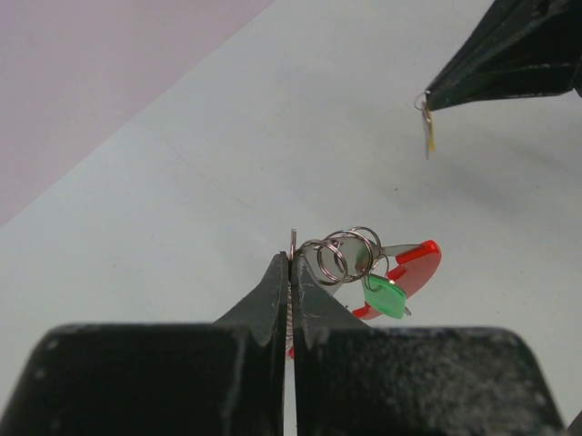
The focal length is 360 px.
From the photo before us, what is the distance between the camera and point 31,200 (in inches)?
20.08

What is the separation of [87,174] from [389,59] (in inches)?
18.59

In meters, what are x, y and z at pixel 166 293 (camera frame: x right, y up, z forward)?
(-0.152, -0.088, 0.424)

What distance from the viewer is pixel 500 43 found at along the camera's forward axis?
0.203 metres

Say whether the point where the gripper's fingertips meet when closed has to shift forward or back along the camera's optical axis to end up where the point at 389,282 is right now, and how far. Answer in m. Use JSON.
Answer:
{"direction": "forward", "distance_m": 0.056}

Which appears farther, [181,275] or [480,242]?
[181,275]

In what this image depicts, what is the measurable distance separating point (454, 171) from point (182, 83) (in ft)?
1.442

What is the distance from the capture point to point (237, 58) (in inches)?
22.66

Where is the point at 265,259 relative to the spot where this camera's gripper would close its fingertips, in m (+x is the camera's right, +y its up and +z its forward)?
(-0.031, -0.027, 0.262)

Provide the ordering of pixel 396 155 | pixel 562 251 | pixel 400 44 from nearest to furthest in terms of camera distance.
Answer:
pixel 562 251 → pixel 396 155 → pixel 400 44

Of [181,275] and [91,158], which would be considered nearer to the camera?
[181,275]

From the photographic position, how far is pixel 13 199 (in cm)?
49.2

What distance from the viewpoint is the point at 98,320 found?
42.9cm

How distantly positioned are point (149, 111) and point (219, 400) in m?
0.601

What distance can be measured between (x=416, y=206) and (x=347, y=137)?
0.131 metres

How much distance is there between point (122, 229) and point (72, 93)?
19.3 cm

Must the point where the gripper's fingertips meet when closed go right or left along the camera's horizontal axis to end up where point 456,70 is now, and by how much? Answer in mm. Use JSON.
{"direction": "right", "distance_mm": 104}

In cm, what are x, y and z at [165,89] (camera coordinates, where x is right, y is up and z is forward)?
(-20.3, 20.7, 55.6)

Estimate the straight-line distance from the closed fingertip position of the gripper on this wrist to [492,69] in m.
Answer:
0.179

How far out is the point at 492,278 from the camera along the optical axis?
33.8 cm

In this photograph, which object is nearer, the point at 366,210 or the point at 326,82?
the point at 366,210

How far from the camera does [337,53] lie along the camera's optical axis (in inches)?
20.78

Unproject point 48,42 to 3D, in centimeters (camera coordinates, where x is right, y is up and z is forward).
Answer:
(-29.6, 21.5, 42.4)

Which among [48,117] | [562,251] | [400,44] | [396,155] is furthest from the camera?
[400,44]

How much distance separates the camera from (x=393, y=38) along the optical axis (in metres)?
0.513

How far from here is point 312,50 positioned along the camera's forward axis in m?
0.543
